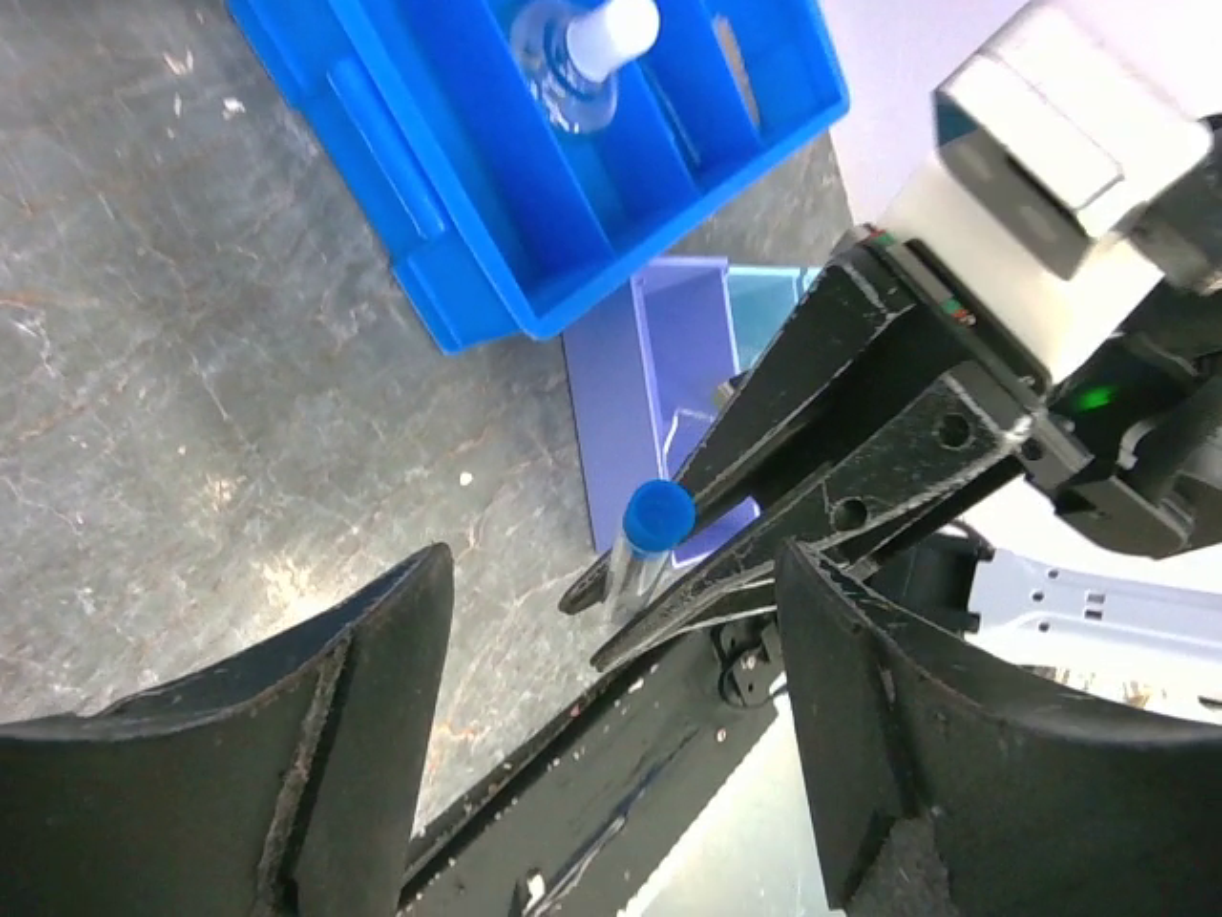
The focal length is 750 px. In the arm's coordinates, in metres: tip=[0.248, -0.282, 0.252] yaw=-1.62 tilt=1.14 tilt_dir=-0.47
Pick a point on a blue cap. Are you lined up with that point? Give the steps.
Blue cap: at (659, 516)
Going straight down, the gripper lands at: (255, 545)
Gap right in the image: about 0.013 m
Gap up in the image: about 0.008 m
Image right, in the arm's axes = (cos(yaw), sin(yaw)) = (cos(-1.62), sin(-1.62)) = (-0.049, -0.999)
Image up, in the arm's axes = (-sin(yaw), cos(yaw)) = (0.999, -0.049)
Move = gap right * image right + gap up * image up = 0.013 * (-0.049, -0.999) + 0.008 * (0.999, -0.049) = (0.007, -0.013) m
Target = tip + move = (0.248, -0.282) + (0.007, -0.013) = (0.255, -0.295) m
Distance to move = sqrt(0.007^2 + (-0.013)^2) = 0.015 m
Lined up (within 0.02 m)? 0.015 < 0.02, so yes
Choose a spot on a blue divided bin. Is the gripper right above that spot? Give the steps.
Blue divided bin: at (510, 220)
Going straight down, the gripper lands at: (255, 545)
Gap right in the image: about 0.123 m
Gap up in the image: about 0.181 m
Image right, in the arm's axes = (cos(yaw), sin(yaw)) = (cos(-1.62), sin(-1.62)) = (-0.049, -0.999)
Image up, in the arm's axes = (-sin(yaw), cos(yaw)) = (0.999, -0.049)
Move = gap right * image right + gap up * image up = 0.123 * (-0.049, -0.999) + 0.181 * (0.999, -0.049) = (0.175, -0.132) m
Target = tip + move = (0.248, -0.282) + (0.175, -0.132) = (0.423, -0.414) m
Distance to move = sqrt(0.175^2 + (-0.132)^2) = 0.219 m
Lined up (within 0.02 m)? 0.219 >= 0.02, so no
